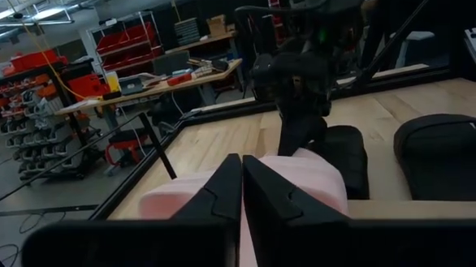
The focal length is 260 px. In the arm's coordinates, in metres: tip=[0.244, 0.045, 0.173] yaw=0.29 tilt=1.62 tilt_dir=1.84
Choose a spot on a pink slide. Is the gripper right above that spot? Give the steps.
Pink slide: pixel (303, 169)
Where the gripper would land: below the picture
Error right in the picture ≈ 0.055 m
Error up in the picture ≈ 0.132 m
Picture right, in the arm's axes = (cos(yaw), sin(yaw)) = (cos(0.29), sin(0.29)) = (0.958, 0.286)
Picture up, in the arm's axes = (-sin(yaw), cos(yaw)) = (-0.286, 0.958)
Move = error right × picture right + error up × picture up = 0.055 × (0.958, 0.286) + 0.132 × (-0.286, 0.958) = (0.015, 0.142) m
Goal = tip + move = (0.244, 0.045) + (0.015, 0.142) = (0.259, 0.187) m
Distance to move = √(0.015² + 0.142²) = 0.143 m
Lined up (within 0.02 m)? 0.143 ≥ 0.02, so no
